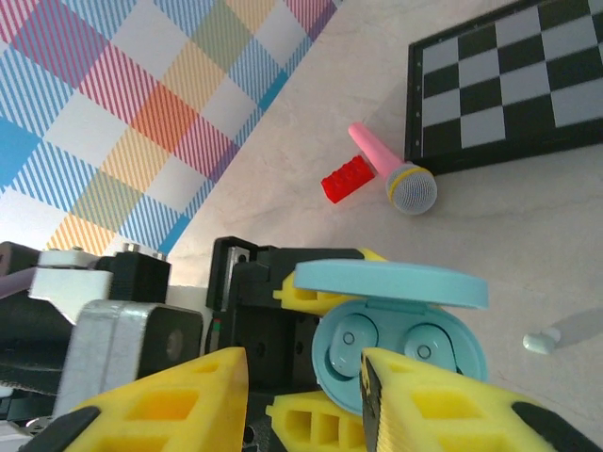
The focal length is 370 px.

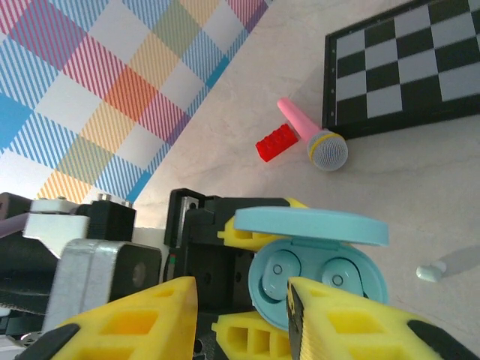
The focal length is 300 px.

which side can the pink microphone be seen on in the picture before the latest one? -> right
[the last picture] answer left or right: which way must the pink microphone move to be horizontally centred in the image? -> left
